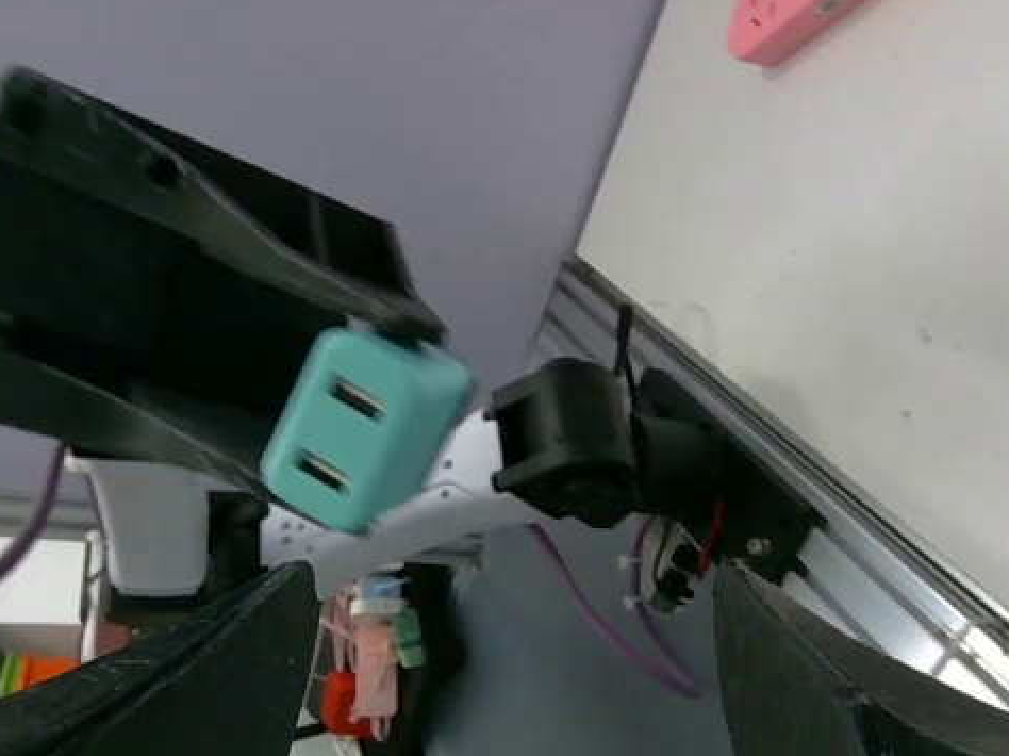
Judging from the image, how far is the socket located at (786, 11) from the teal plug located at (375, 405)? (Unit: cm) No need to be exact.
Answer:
44 centimeters.
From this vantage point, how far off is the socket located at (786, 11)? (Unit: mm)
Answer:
484 millimeters.
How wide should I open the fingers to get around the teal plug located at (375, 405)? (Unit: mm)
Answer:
33 millimeters.
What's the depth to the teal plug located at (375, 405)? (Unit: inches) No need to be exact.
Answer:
7 inches.
